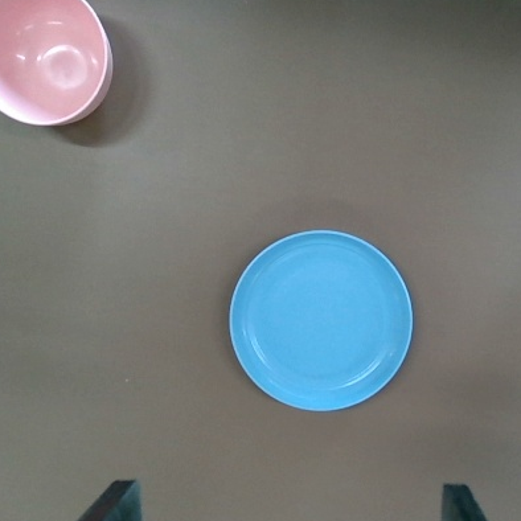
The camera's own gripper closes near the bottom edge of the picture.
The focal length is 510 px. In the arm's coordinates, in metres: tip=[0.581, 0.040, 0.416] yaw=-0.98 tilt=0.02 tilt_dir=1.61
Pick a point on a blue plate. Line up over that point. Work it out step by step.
Blue plate: at (321, 307)
Going straight down, the gripper lands at: (321, 323)
Offset right in the image: about 0.001 m
Offset up in the image: about 0.019 m
Image right, in the arm's axes = (cos(yaw), sin(yaw)) = (cos(-0.98), sin(-0.98)) = (0.557, -0.830)
Image up, in the arm's axes = (-sin(yaw), cos(yaw)) = (0.830, 0.557)
Move = offset right * image right + offset up * image up = 0.001 * (0.557, -0.830) + 0.019 * (0.830, 0.557) = (0.016, 0.010) m
Target = tip + move = (0.581, 0.040) + (0.016, 0.010) = (0.597, 0.050) m
Distance to move = sqrt(0.016^2 + 0.010^2) = 0.019 m
Already lined up (within 0.02 m)? 0.019 < 0.02, so yes
